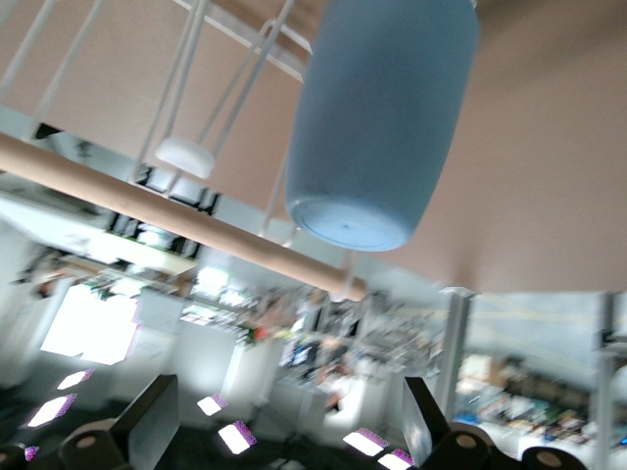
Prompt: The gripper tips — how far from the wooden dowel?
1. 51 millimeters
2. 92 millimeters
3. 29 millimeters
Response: 2

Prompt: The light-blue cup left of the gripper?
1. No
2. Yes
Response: 1

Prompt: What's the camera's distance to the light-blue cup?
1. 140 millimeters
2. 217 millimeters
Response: 1

